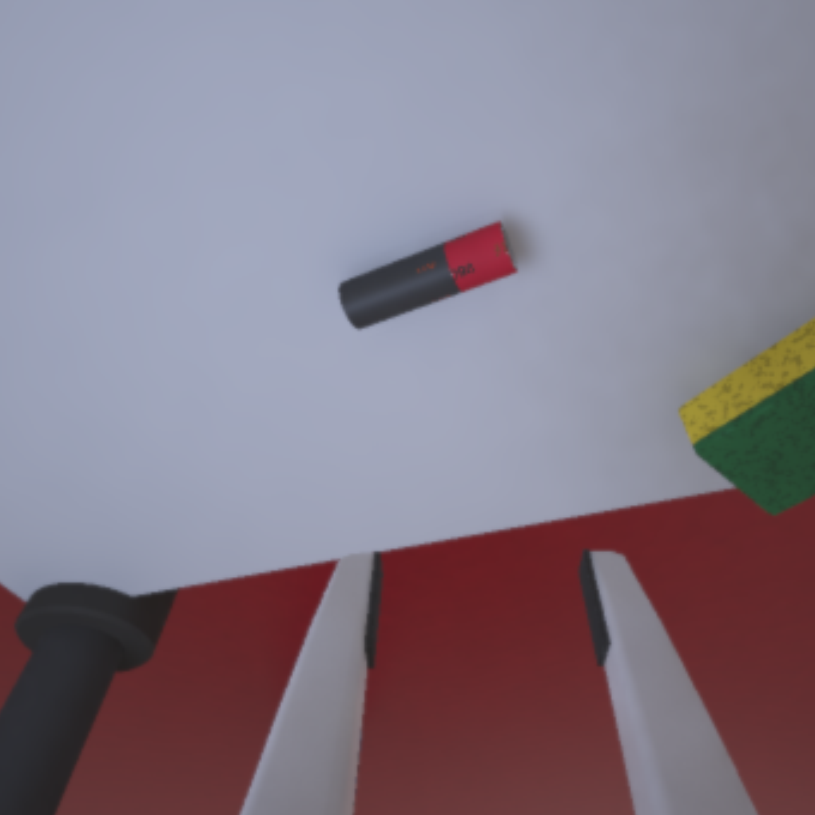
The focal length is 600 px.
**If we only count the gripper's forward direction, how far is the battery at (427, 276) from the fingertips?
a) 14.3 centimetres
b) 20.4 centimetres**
a

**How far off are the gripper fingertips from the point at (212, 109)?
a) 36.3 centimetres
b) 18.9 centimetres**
b

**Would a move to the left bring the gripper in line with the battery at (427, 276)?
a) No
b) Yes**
b

